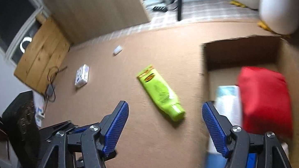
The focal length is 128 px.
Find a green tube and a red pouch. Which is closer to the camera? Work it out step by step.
Green tube: pixel (161, 93), depth ≈ 24.6 cm
Red pouch: pixel (265, 102), depth ≈ 12.9 cm
Compare the depths: 12.9 < 24.6
Answer: red pouch
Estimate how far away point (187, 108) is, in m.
0.23
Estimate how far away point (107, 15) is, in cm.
43.9
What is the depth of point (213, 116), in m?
0.09
